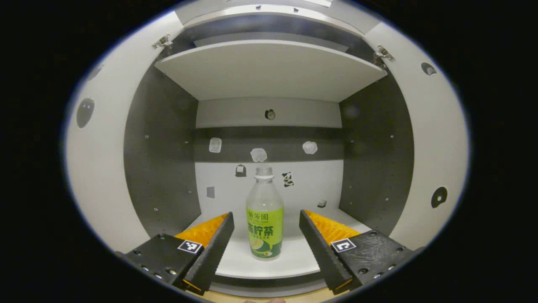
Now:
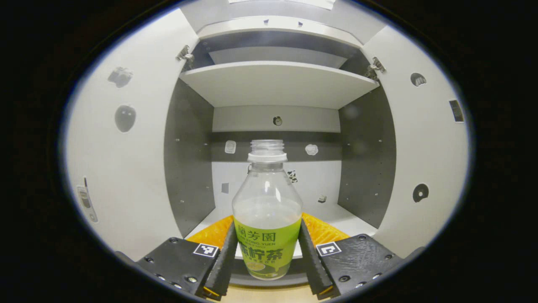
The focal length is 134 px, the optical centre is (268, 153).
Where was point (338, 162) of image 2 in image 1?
[340, 162]
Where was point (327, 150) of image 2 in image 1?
[327, 147]
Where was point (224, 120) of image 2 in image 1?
[209, 115]
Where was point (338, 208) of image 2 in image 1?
[340, 213]
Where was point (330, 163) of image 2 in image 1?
[331, 163]
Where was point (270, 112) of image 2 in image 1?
[261, 105]
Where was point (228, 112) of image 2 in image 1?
[214, 106]
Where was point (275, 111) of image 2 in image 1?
[267, 103]
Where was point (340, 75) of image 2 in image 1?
[343, 58]
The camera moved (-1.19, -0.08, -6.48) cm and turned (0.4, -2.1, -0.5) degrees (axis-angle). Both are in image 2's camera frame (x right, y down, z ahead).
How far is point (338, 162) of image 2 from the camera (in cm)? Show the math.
In image 1: (340, 162)
Lens distortion: too large to triangulate
Estimated depth ≈ 45.6 cm
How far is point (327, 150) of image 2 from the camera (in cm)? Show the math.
In image 1: (327, 147)
Lens distortion: small
Corrected for the turn = (327, 147) rotated by (-0.4, 2.1, 0.5) degrees = (333, 148)
Disparity in x = 333 − 327 = 6 px, too small to triangulate
Estimated depth ≈ 45.2 cm
